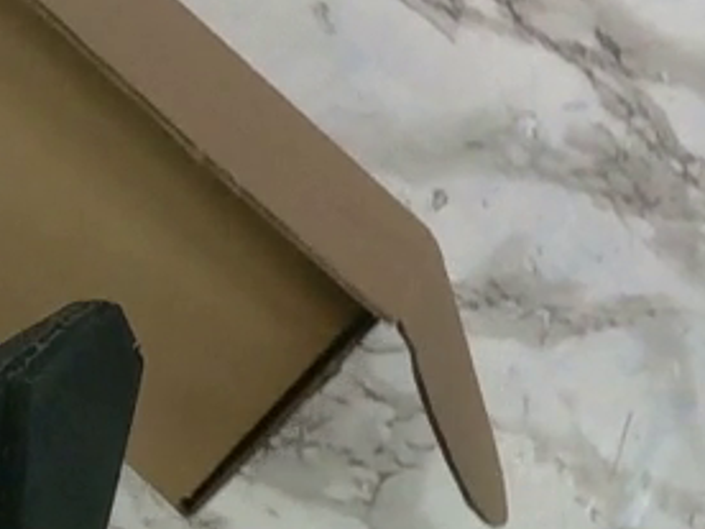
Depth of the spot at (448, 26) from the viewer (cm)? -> Estimated at 41.3 centimeters.
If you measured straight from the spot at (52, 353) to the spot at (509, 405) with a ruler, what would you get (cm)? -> roughly 29.2 centimeters
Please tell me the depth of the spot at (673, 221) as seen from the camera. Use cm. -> Maybe 41.6 centimeters.
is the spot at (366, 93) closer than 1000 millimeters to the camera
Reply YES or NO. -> YES.
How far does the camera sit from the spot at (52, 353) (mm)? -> Depth: 126 millimeters.
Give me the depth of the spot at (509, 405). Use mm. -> 401 millimeters from the camera.
